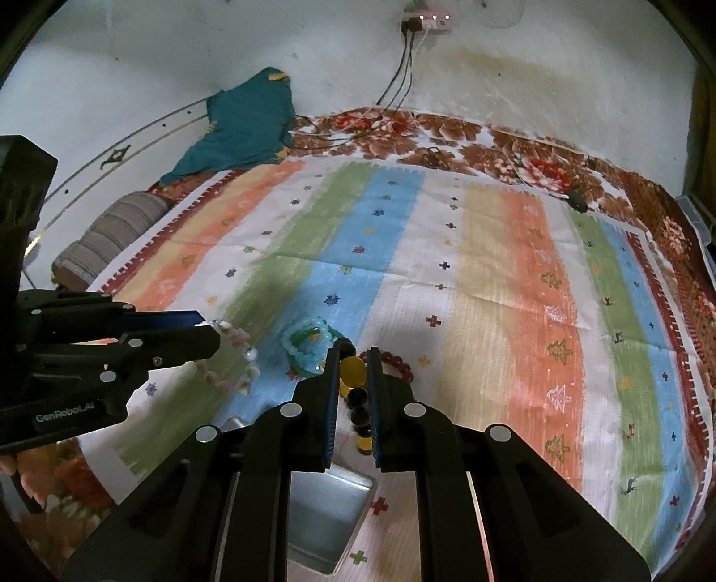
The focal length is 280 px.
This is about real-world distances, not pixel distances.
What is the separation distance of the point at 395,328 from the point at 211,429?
295 mm

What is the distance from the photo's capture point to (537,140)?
673mm

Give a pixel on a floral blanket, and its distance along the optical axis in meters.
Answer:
(515, 152), 0.662 meters

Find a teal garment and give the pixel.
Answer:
[242,126]

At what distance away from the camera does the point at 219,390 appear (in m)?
0.291

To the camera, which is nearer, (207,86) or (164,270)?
(164,270)

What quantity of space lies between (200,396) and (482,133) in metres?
0.975

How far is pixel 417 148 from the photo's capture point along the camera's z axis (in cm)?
73.4

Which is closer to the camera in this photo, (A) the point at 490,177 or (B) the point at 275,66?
(A) the point at 490,177

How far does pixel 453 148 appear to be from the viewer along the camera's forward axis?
2.342ft

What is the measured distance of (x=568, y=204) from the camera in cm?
54.1

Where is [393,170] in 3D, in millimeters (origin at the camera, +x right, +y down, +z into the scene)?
(92, -313, 654)

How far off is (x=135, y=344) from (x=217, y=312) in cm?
31.4

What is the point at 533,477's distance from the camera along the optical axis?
0.047 m

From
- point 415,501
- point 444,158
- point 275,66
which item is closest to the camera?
point 415,501

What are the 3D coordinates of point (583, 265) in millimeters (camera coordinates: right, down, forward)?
(440, -52, 400)

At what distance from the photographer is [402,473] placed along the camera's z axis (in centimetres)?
22.6

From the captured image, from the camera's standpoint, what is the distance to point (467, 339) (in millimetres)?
325

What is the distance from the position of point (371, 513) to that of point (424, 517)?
0.221 meters

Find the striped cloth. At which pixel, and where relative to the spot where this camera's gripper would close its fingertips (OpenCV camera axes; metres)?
(470, 287), offset (0.165, -0.044, 0.250)

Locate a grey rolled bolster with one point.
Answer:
(108, 237)
